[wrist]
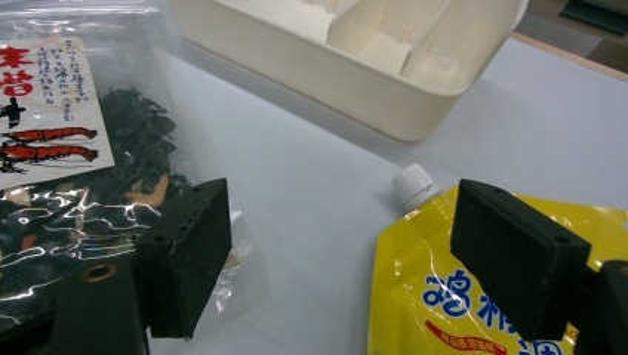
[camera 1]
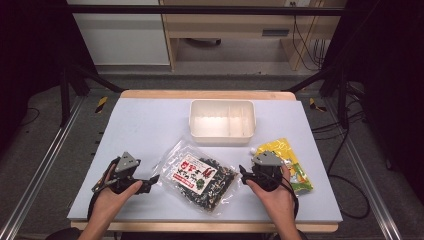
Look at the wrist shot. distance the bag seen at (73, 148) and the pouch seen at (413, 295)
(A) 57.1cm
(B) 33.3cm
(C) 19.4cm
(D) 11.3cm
C
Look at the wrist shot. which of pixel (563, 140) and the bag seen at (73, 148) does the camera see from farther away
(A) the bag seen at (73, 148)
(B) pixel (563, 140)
B
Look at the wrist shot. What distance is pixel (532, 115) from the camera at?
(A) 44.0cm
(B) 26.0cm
B
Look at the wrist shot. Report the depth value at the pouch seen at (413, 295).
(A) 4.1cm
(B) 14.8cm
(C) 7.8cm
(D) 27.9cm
B
